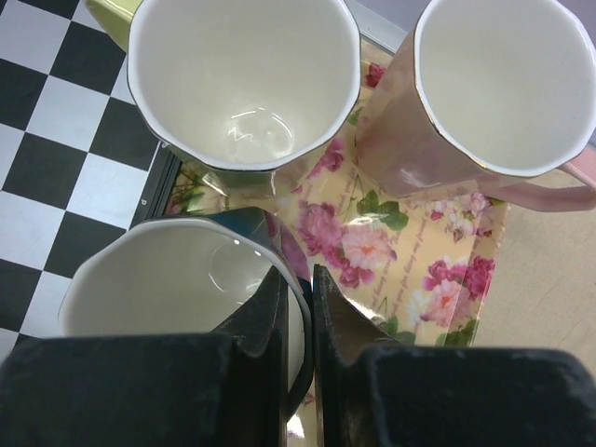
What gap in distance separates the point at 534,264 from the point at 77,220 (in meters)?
0.305

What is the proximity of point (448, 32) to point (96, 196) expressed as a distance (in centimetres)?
19.9

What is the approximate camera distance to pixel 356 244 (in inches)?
9.58

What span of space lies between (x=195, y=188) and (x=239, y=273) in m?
0.077

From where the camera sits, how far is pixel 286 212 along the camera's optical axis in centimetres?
23.8

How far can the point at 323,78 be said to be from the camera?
145mm

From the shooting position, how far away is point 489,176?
0.142m

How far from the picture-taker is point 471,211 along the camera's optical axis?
25.8 centimetres

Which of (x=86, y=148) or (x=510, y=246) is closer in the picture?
(x=86, y=148)

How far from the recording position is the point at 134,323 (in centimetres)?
13.9

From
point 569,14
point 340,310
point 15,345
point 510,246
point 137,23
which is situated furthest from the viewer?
point 510,246

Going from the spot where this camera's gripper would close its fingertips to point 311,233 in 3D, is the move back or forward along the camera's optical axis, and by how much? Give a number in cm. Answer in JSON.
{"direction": "forward", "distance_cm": 9.0}

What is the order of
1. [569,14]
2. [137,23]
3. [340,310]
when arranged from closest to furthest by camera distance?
[340,310] → [137,23] → [569,14]

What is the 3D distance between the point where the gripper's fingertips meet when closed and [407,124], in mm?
75

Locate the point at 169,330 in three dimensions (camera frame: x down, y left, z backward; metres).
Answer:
(0.043, 0.058, -0.155)

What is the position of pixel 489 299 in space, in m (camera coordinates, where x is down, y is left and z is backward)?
(0.050, -0.131, -0.259)

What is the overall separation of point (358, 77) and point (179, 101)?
2.79 inches

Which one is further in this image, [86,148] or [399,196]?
[399,196]

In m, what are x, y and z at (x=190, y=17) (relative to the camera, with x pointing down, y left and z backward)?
(-0.080, 0.044, -0.138)

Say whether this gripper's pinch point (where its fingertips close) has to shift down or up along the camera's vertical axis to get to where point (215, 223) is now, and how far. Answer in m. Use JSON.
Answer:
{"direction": "up", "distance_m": 0.020}

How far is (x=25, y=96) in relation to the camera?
0.677 ft

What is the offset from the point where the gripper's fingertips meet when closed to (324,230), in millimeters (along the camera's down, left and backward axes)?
(-17, -14, -92)

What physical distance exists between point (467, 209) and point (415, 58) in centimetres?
15.2

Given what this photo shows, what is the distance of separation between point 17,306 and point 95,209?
6.7 centimetres

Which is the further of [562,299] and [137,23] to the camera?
[562,299]

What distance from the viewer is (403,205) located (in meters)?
0.250

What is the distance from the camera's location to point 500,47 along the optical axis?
16.1cm
